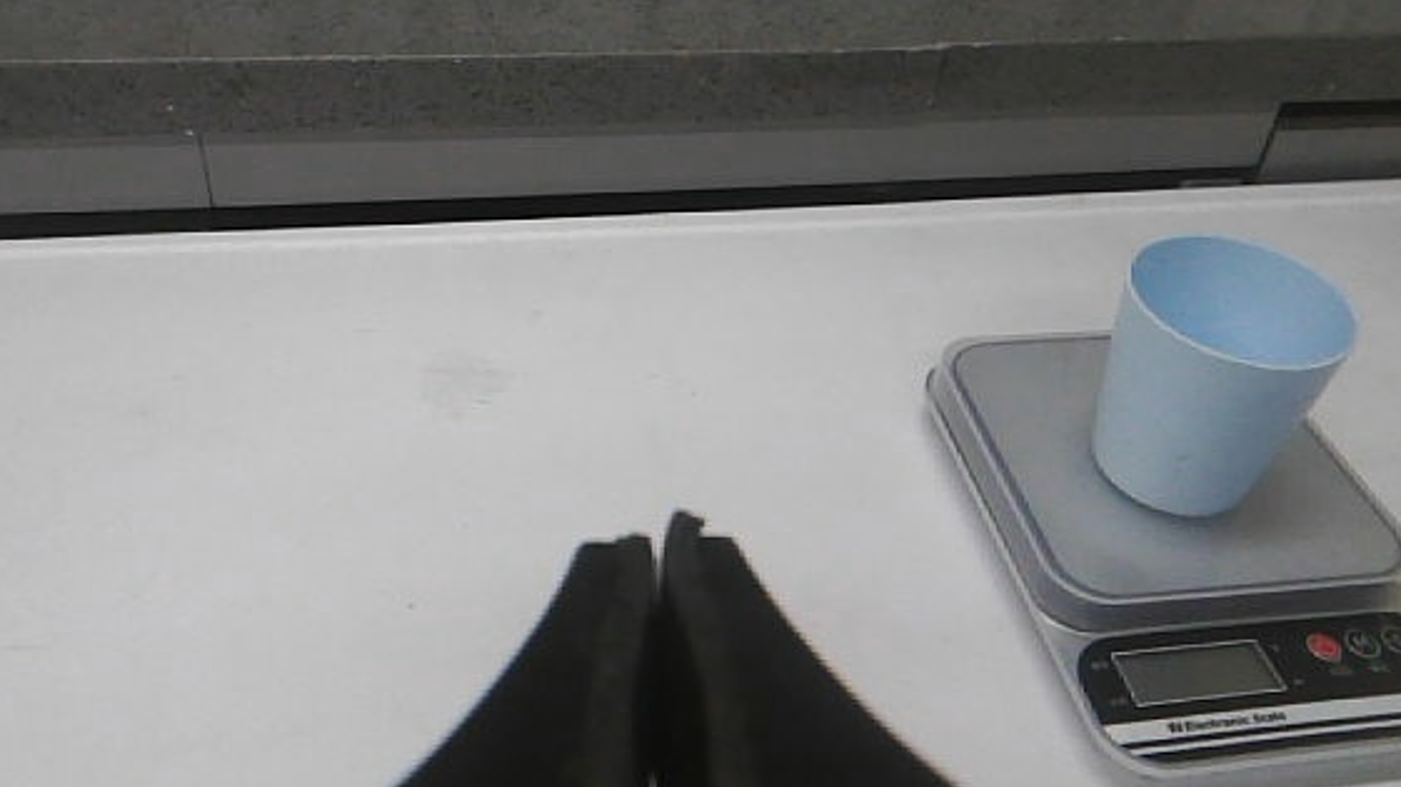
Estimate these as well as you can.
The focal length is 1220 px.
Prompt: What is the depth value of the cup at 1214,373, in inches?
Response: I'd estimate 15.8 inches.

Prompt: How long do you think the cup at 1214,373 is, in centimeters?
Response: Probably 10.1 centimeters.

